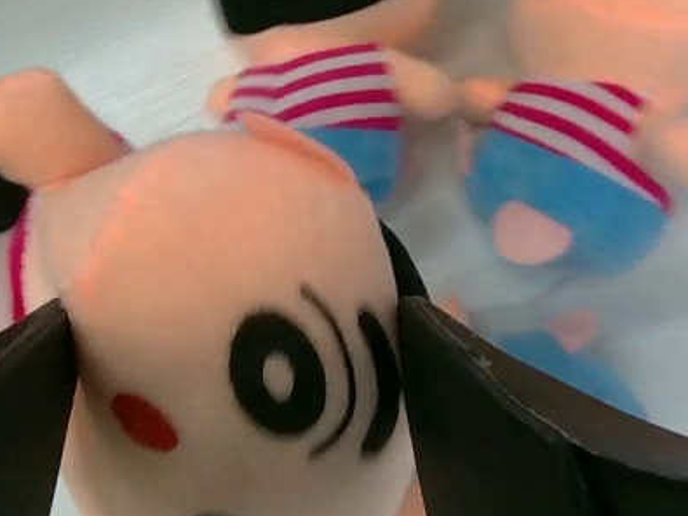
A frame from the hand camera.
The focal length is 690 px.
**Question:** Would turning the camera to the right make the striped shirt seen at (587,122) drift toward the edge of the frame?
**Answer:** no

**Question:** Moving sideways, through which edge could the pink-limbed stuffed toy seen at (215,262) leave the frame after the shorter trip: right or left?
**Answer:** left

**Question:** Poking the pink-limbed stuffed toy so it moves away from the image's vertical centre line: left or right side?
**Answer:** right

